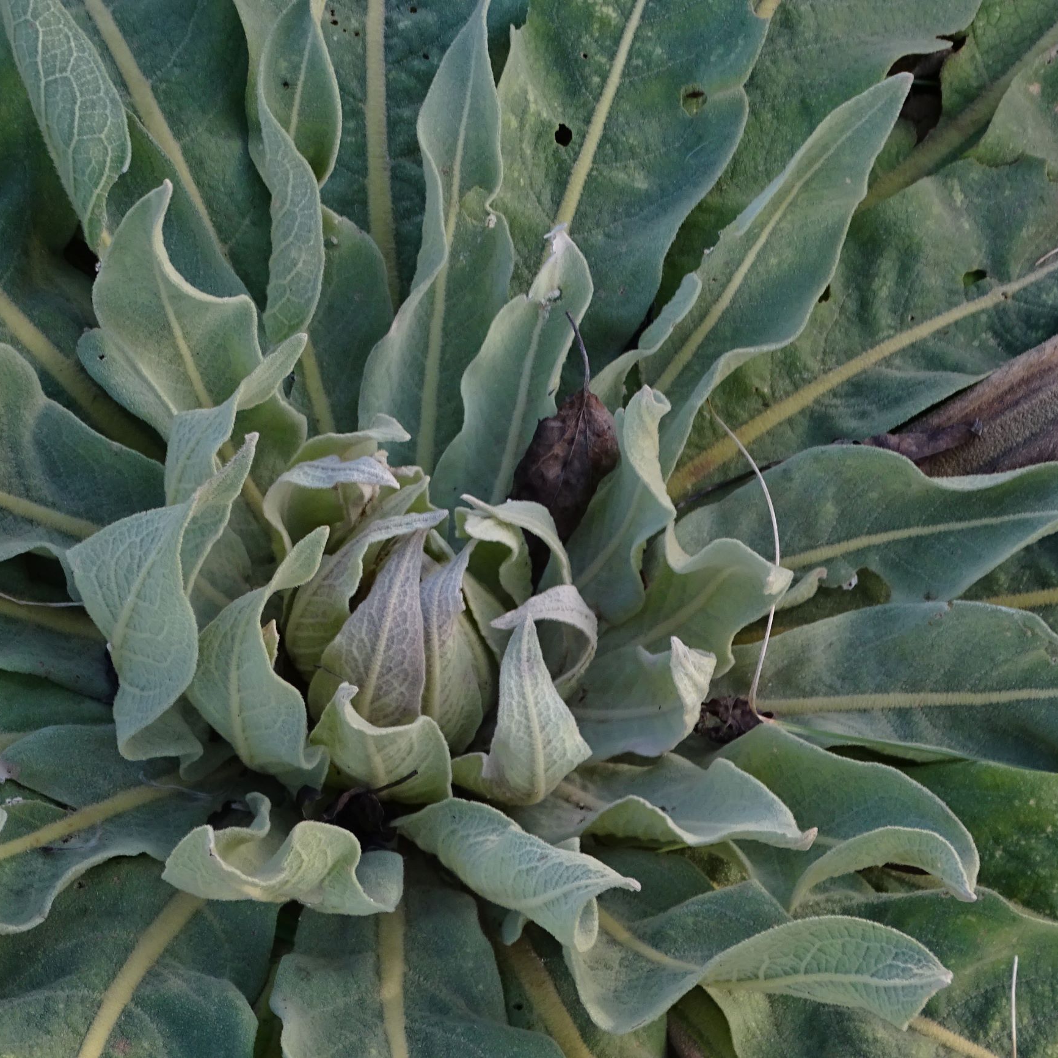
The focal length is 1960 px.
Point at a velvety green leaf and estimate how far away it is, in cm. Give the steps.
Pixel: (762, 264)
Endpoints: (660, 456), (900, 75)
Span in the image = √((900 - 660)² + (456 - 75)²) = 450 px
Real span ≈ 13.5 cm
Distance from the camera = focal length · real span / span in the image = 1960 · 13.5 / 450 = 58.8 cm
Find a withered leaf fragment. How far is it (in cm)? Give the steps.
Pixel: (569, 454)
Endpoints: (534, 564), (574, 319)
Span in the image = √((574 - 534)² + (564 - 319)²) = 248 px
Real span ≈ 7.2 cm
Distance from the camera = focal length · real span / span in the image = 1960 · 7.2 / 248 = 56.9 cm
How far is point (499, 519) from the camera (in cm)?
53.3
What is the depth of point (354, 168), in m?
0.626
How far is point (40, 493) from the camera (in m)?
0.564
